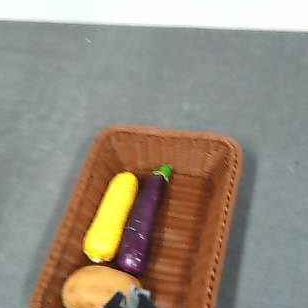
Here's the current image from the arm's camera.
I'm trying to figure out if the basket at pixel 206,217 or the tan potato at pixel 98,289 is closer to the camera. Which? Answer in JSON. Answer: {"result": "tan potato"}
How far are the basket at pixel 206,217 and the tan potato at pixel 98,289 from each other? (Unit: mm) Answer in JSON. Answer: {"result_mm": 175}
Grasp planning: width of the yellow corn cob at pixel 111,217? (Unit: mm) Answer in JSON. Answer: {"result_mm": 39}
